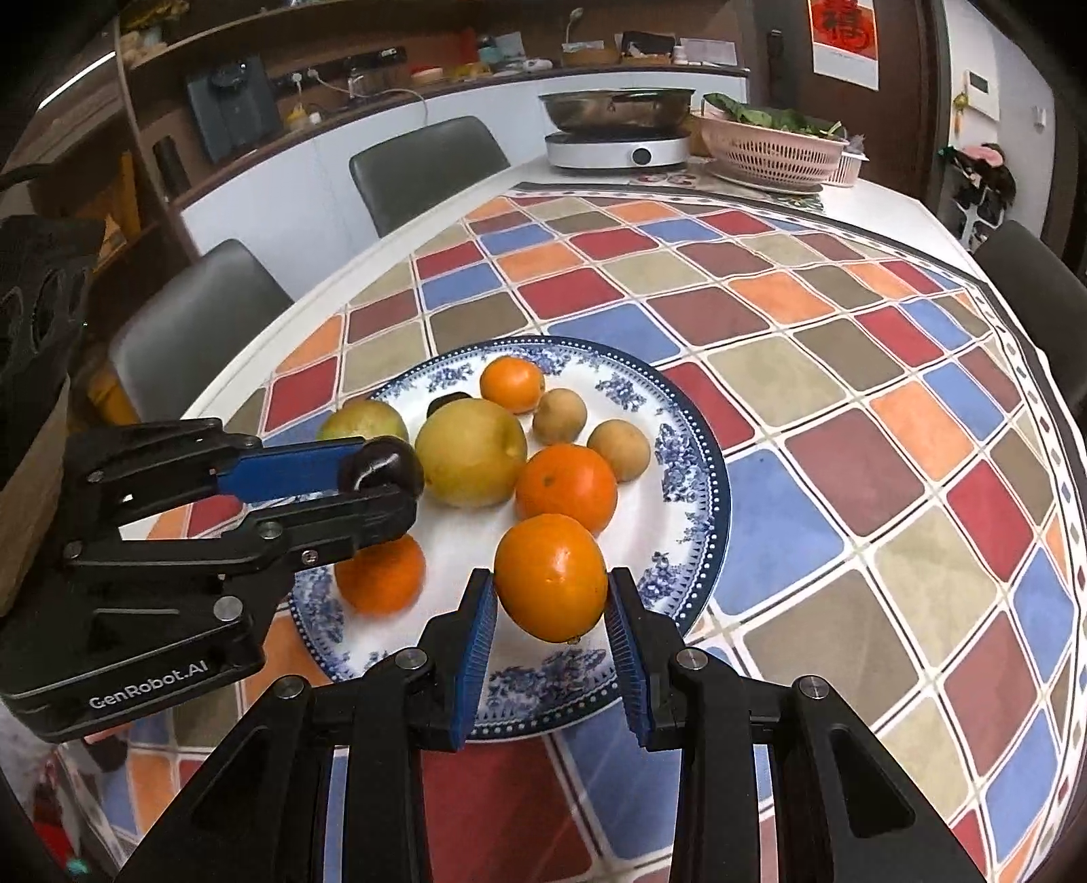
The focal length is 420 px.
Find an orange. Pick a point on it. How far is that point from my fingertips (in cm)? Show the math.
Where the fingertips would meet: at (553, 583), depth: about 12.9 cm
Orange: at (549, 562), depth: about 10.6 cm
Ahead = object depth - fingertip depth = 10.6 - 12.9 = -2.3 cm
Right of the fingertips: about -0.1 cm
Down from the fingertips: about -1.2 cm
Straight-line distance = sqrt(ahead^2 + right^2 + down^2) = sqrt((-2.3)^2 + (-0.1)^2 + (-1.2)^2) = 2.6 cm
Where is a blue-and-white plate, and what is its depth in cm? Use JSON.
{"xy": [666, 532], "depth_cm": 16.4}
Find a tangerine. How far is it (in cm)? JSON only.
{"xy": [379, 581], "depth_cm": 14.8}
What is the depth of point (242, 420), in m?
0.28
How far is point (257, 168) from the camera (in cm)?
58.6
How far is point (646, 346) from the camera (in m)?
0.25
